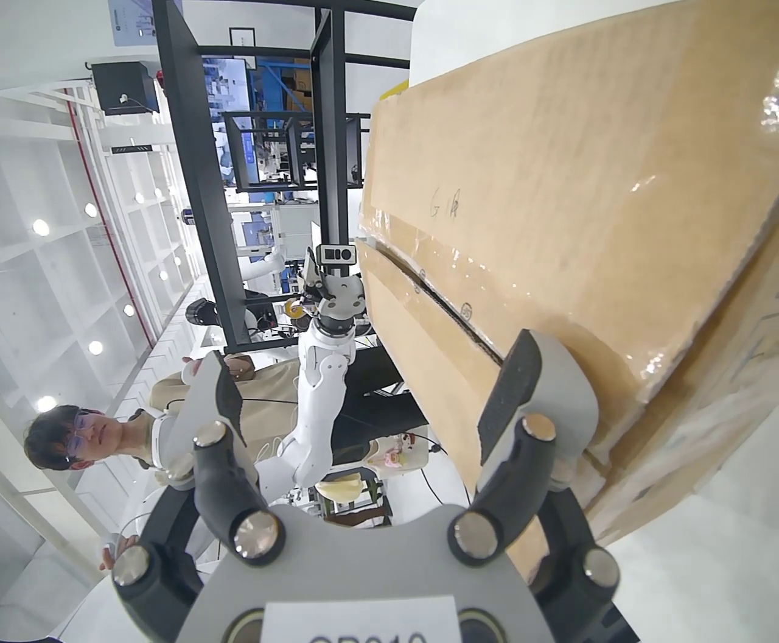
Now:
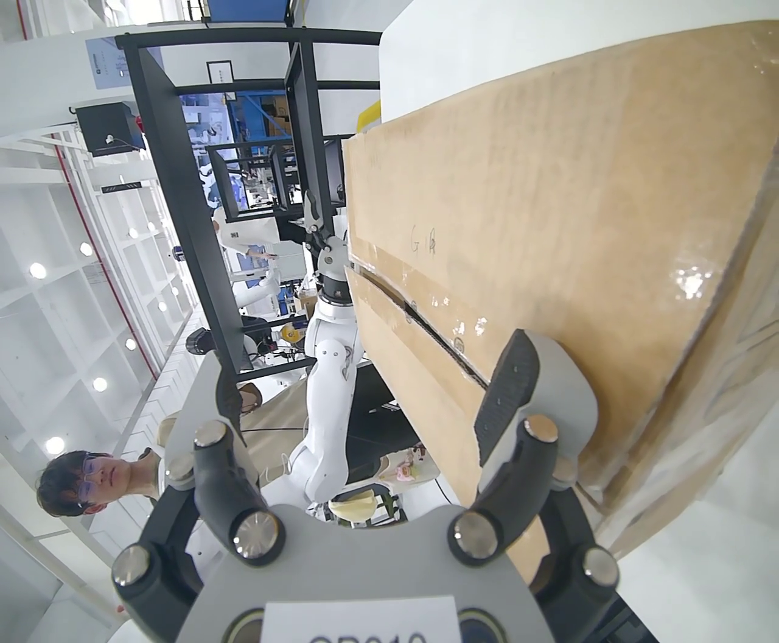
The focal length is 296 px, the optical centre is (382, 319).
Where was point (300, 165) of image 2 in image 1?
[319, 141]
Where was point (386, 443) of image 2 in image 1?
[378, 426]
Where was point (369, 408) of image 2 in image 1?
[364, 391]
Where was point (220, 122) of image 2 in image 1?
[237, 90]
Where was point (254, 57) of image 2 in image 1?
[278, 26]
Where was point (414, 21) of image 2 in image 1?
out of view
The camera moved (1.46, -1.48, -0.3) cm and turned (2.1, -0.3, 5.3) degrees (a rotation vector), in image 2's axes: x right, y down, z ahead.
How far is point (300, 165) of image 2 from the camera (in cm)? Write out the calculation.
Match in image 1: (319, 141)
Lens distortion: small
With the camera's turn undone = (319, 141) rotated by (-2.1, 0.3, -5.3) degrees = (307, 162)
Parallax in x = 307 - 300 = 7 px, too small to triangulate
Estimated depth ≈ 88.5 cm
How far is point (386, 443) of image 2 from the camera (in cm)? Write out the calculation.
Match in image 1: (378, 426)
Lens distortion: small
With the camera's turn undone = (378, 426) rotated by (-2.1, 0.3, -5.3) degrees = (390, 438)
Parallax in y = 438 - 443 = -5 px, too small to triangulate
Estimated depth ≈ 89.4 cm
